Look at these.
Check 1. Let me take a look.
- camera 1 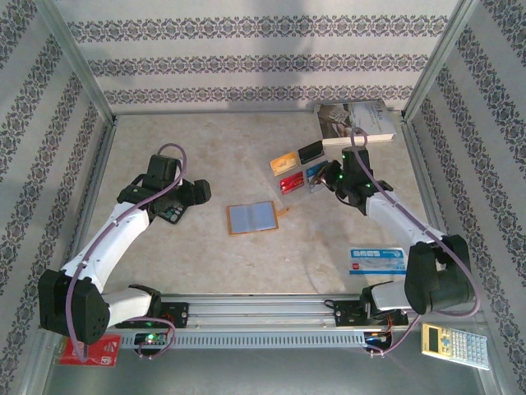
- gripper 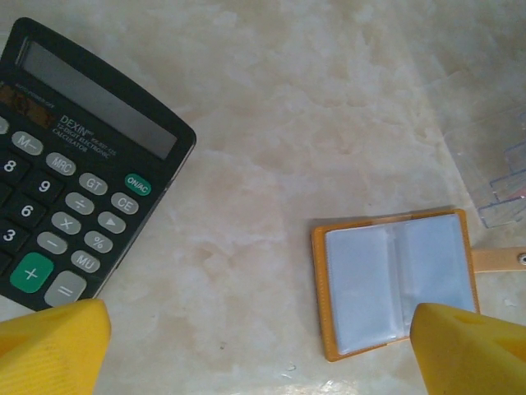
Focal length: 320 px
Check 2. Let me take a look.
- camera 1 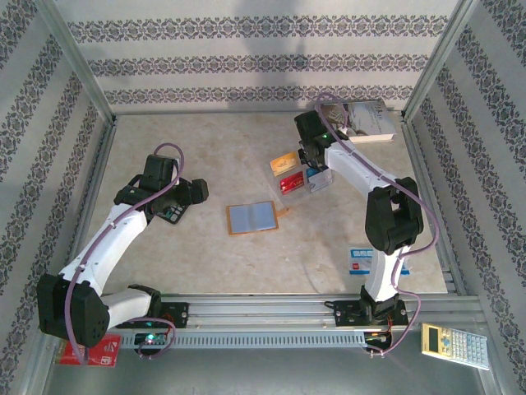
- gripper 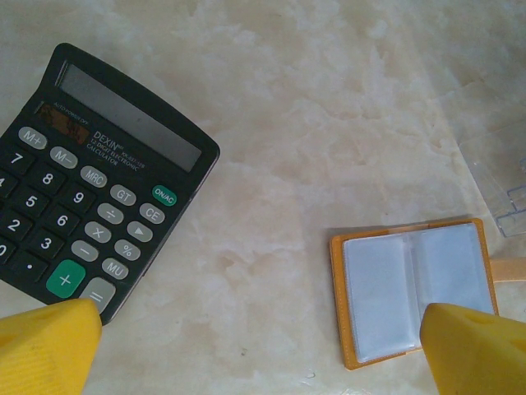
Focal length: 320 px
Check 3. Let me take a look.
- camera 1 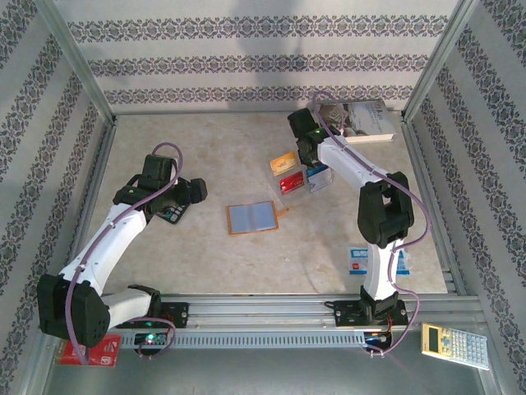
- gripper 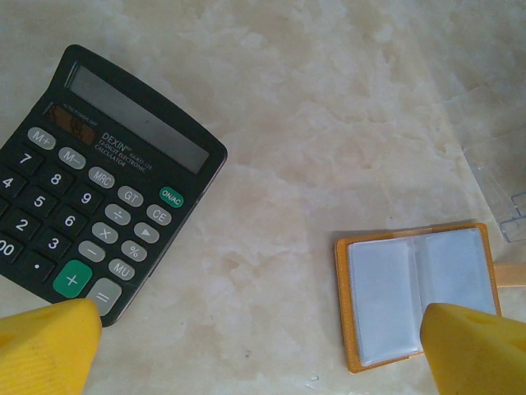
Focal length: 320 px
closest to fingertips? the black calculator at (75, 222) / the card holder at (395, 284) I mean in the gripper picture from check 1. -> The black calculator
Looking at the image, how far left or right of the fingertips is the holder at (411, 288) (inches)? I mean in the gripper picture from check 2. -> 5 inches to the right
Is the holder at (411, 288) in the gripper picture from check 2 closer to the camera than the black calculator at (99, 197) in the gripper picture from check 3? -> No
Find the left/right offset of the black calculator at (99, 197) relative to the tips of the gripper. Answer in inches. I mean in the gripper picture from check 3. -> 4 inches to the left
